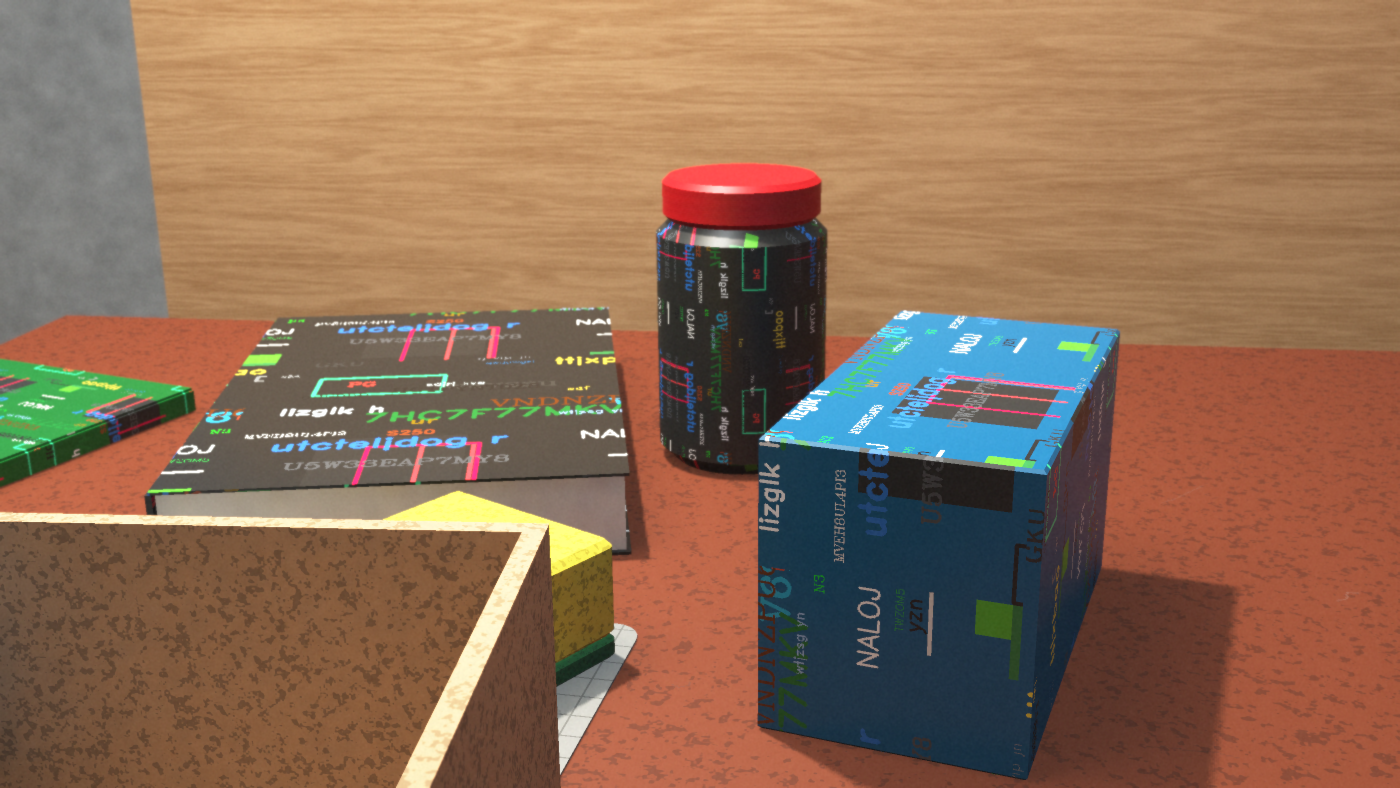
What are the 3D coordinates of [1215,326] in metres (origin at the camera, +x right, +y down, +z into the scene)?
(0.283, -0.037, 0.800)

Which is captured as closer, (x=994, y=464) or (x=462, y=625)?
(x=462, y=625)

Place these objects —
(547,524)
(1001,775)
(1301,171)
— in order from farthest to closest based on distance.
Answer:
(1301,171)
(1001,775)
(547,524)

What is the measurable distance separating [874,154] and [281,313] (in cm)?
36.5

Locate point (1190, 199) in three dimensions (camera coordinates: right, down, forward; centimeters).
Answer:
(26.3, -10.4, 78.2)

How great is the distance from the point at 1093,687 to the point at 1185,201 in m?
0.475

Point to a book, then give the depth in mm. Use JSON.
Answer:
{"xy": [414, 421], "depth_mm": 498}

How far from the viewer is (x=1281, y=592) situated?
0.426 m

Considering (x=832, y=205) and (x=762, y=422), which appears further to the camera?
(x=832, y=205)

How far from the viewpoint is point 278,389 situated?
1.756 feet

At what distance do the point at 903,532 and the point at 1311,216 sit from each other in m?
0.545

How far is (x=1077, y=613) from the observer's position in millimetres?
393

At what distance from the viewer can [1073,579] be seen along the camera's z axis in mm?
375

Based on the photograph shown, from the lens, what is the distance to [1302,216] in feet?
2.548

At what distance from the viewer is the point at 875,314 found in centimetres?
82.5

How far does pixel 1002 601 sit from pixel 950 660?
2.0 centimetres

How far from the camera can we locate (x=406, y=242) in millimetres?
852

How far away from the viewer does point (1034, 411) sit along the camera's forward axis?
34.8 cm
